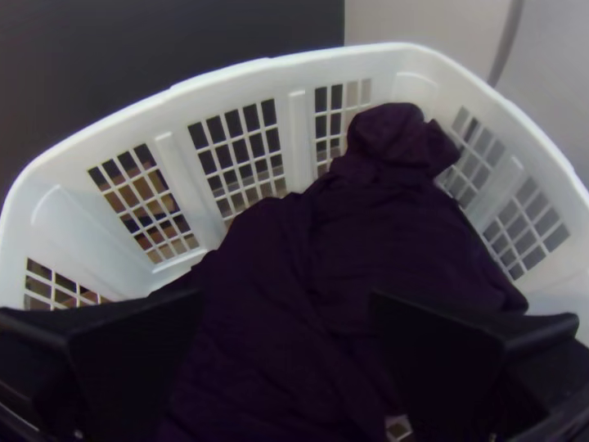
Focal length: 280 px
Depth to the spot at (502,172), please.
Approximately 253 millimeters.
What's the depth to the laundry basket located at (240,78)?
Approximately 250 millimeters.
How much distance separates the camera from the spot at (415,139)?
Approximately 315 millimeters.
